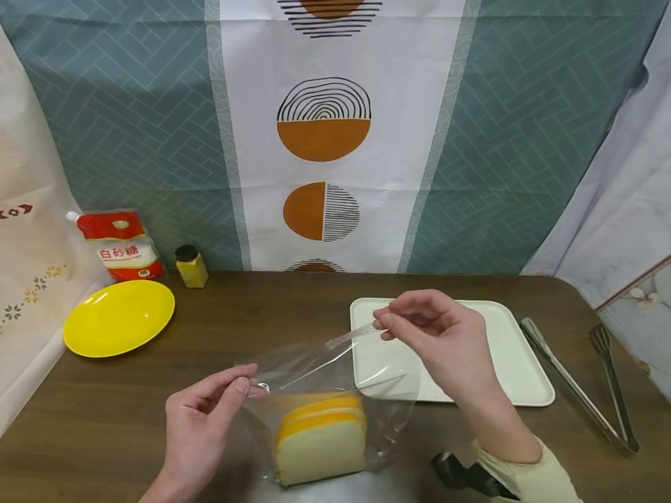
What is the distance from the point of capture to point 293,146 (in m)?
0.552

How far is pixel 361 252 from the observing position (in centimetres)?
72.1

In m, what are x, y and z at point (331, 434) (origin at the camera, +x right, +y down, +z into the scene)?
(-0.005, 0.233, 0.379)

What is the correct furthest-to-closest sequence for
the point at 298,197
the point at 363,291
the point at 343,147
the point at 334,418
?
the point at 363,291
the point at 298,197
the point at 343,147
the point at 334,418

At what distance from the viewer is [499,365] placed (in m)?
0.581

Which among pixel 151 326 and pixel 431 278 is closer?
pixel 151 326

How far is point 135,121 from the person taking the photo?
1.511 ft

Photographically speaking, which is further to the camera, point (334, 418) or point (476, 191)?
point (476, 191)

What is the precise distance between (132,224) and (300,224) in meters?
0.330

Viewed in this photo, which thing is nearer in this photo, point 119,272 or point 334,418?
point 334,418

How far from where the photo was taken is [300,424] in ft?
1.193

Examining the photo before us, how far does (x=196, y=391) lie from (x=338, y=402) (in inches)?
6.28

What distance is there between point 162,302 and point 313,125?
1.515 feet

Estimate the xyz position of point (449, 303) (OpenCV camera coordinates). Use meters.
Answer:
(0.107, 0.054, 0.321)

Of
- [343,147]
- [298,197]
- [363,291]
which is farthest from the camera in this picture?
[363,291]

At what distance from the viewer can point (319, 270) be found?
2.486 ft

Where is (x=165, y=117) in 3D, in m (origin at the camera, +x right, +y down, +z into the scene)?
(-0.248, -0.218, 0.462)

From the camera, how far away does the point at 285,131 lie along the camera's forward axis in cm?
53.1

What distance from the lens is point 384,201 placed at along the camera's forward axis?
638 millimetres

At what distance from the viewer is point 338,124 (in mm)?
542

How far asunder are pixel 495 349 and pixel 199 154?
620 mm

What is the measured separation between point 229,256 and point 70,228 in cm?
30.6

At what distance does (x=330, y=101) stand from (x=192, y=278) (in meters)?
0.465
